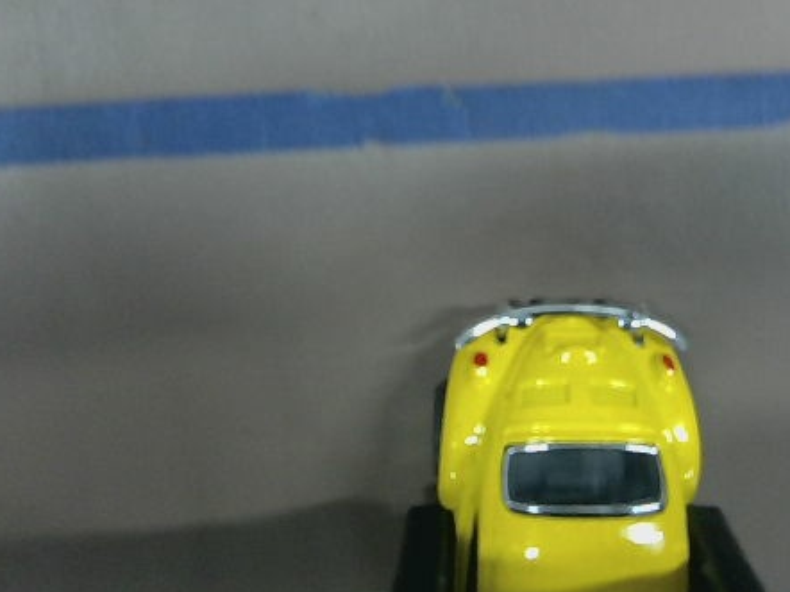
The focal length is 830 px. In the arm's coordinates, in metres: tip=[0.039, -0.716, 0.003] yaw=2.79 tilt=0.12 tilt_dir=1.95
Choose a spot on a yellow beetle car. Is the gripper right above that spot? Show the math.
Yellow beetle car: at (571, 435)
Spot straight below the gripper: (562, 555)
Offset right in the picture ≈ -0.001 m
Offset up in the picture ≈ 0.032 m
Picture right, in the arm's axes = (cos(yaw), sin(yaw)) = (cos(2.79), sin(2.79)) = (-0.939, 0.344)
Picture up, in the arm's axes = (-sin(yaw), cos(yaw)) = (-0.344, -0.939)
Move = offset right × picture right + offset up × picture up = -0.001 × (-0.939, 0.344) + 0.032 × (-0.344, -0.939) = (-0.010, -0.030) m
New position = tip + move = (0.039, -0.716) + (-0.010, -0.030) = (0.029, -0.746) m
Distance to move = √((-0.010)² + (-0.030)²) = 0.032 m
Lined up (within 0.02 m)? 0.032 ≥ 0.02, so no
